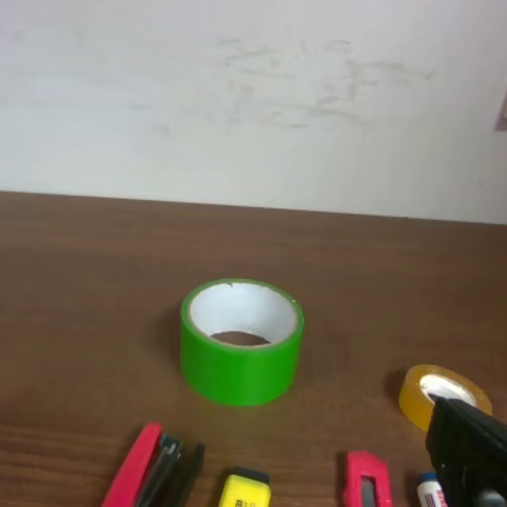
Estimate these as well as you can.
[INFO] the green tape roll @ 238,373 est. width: 8.1 cm
